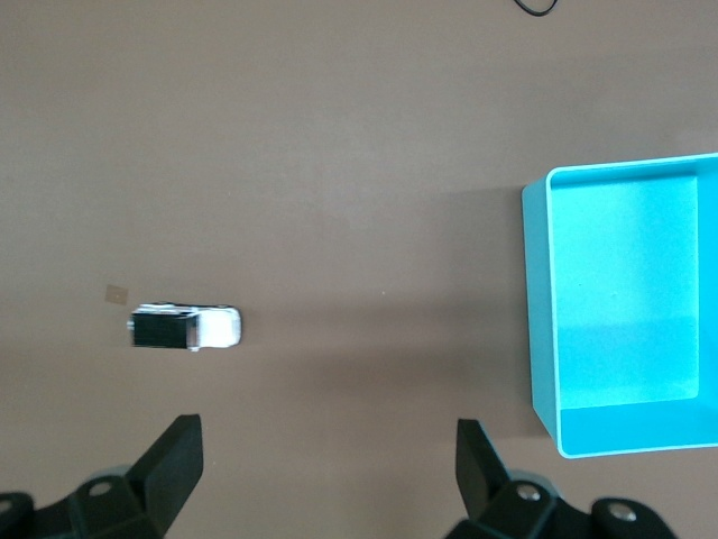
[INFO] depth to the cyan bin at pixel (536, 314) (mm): 532
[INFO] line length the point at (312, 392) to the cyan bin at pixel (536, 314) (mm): 306
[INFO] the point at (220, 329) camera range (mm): 539
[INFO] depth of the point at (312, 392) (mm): 583
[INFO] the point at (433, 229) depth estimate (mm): 559
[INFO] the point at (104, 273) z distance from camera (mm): 571
